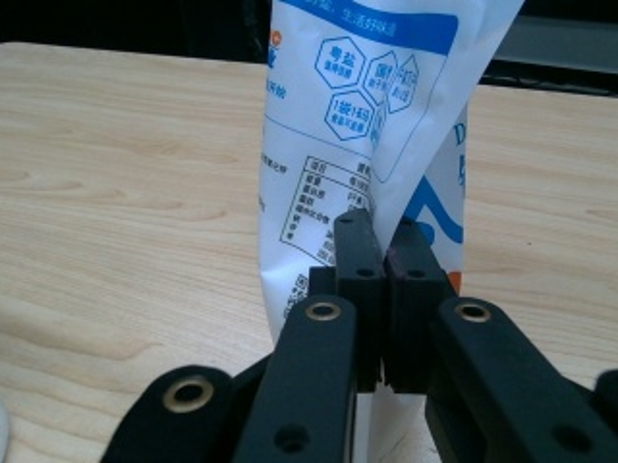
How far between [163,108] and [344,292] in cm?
36.5

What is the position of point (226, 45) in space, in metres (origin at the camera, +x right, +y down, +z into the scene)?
(-0.283, -0.651, 1.482)

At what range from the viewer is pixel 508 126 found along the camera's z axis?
326 mm

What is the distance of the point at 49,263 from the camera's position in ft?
0.832

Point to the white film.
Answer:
(335, 182)

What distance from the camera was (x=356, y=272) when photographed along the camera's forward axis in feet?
0.263

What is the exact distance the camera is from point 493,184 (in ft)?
0.901

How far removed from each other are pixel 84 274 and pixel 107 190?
82mm

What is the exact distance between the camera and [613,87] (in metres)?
1.307

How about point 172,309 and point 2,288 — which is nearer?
point 172,309

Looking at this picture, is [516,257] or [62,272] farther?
[62,272]

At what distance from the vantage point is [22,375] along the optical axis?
0.200 metres

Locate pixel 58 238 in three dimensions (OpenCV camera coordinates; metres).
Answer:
(-0.154, 0.004, 0.269)

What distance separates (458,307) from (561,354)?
0.479 feet

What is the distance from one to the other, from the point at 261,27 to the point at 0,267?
1565mm

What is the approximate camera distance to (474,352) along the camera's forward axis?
0.060 metres

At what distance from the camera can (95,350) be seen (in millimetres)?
206

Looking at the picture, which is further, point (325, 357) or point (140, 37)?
point (140, 37)
